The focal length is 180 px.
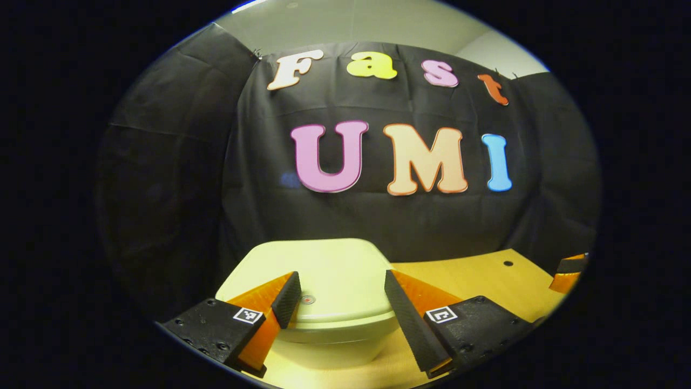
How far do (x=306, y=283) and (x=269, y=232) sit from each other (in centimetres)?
67.0

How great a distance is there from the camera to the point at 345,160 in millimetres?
620

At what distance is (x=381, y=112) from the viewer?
0.58 metres

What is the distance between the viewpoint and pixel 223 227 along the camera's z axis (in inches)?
25.85

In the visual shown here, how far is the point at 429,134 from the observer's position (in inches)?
22.43

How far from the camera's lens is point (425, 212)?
0.61 metres

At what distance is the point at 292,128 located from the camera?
634mm

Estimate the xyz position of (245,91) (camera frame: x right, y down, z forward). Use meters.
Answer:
(-0.513, -0.620, 0.613)

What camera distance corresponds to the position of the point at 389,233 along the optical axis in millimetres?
644

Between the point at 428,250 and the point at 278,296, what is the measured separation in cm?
69.0

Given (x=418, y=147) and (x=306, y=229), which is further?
(x=306, y=229)

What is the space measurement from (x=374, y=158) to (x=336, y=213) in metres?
0.28

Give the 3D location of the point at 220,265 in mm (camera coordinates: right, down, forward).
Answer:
(-583, 360, 593)

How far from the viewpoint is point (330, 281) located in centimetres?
15.7

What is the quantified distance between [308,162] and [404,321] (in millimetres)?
644

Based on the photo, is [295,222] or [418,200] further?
[295,222]

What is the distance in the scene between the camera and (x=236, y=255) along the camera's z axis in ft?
2.37

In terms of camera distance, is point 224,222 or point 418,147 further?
point 224,222

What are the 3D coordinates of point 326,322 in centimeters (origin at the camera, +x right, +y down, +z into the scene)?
(-1.5, 11.3, 10.3)

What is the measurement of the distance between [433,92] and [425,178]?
45.1cm

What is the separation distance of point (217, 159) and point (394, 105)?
78.0 centimetres
